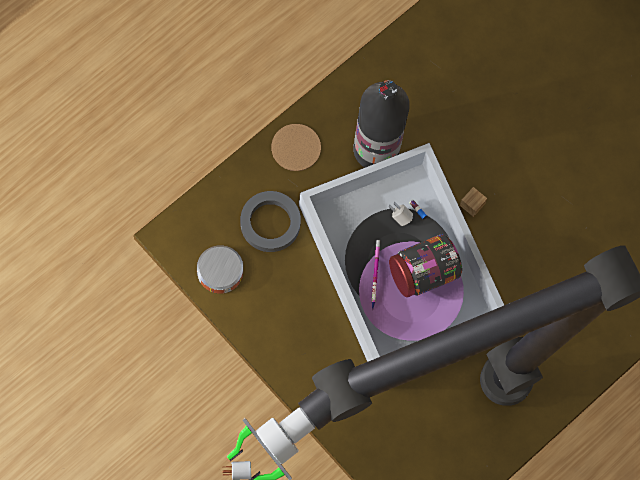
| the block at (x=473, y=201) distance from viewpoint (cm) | 347 |
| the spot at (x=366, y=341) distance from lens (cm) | 334 |
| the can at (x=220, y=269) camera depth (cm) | 341 |
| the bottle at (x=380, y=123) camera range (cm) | 329 |
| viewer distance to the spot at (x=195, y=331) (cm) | 406 |
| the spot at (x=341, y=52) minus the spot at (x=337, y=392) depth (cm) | 125 |
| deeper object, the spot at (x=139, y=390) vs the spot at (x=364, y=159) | spot at (x=139, y=390) |
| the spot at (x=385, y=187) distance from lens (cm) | 350 |
